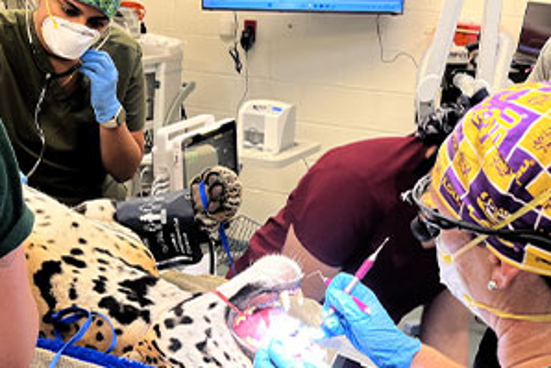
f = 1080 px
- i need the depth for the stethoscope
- 2.05 m
